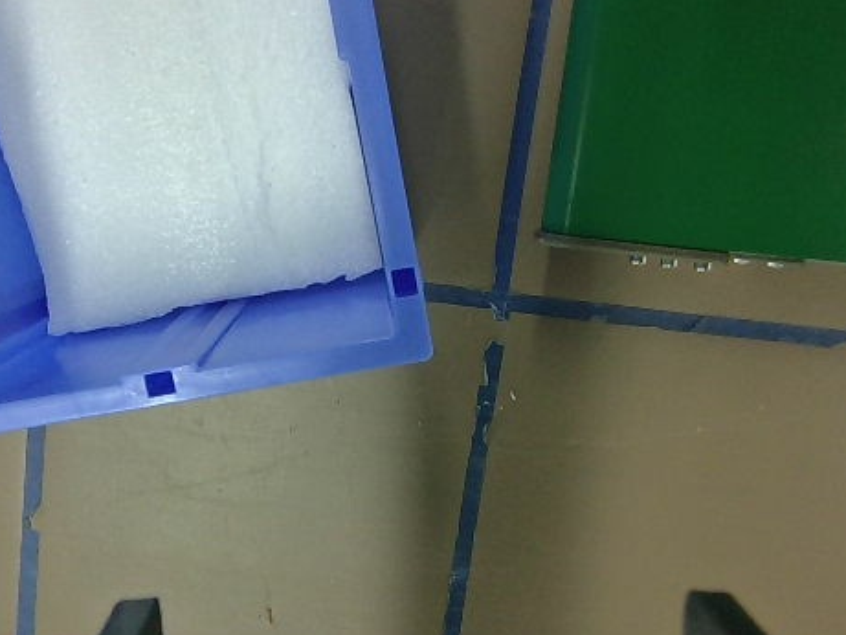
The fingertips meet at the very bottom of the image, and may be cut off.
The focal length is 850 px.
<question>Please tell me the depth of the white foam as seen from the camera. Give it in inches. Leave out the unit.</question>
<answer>15.7</answer>
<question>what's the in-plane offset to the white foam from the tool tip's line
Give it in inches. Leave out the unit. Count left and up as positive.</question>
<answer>(+3.9, +5.4)</answer>
